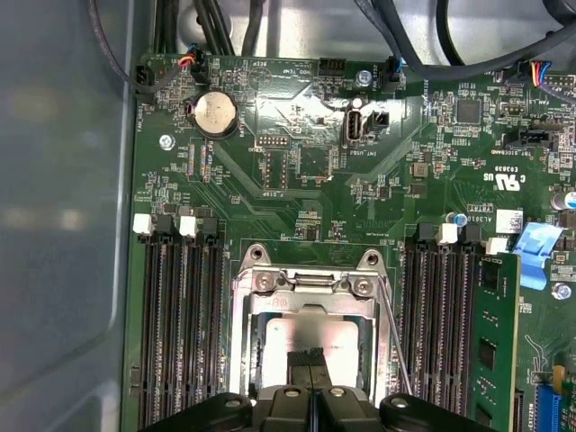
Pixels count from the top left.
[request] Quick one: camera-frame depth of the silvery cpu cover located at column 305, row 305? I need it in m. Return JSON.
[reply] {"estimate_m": 0.165}
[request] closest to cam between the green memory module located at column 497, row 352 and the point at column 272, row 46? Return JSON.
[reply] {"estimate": "green memory module located at column 497, row 352"}
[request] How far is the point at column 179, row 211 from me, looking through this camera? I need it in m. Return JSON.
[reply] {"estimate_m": 0.173}
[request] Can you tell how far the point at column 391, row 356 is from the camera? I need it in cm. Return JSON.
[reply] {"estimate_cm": 17.0}
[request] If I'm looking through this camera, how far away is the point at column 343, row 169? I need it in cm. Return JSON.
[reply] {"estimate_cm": 17.3}
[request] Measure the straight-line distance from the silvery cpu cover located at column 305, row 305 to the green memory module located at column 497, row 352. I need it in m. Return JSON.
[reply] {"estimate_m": 0.083}
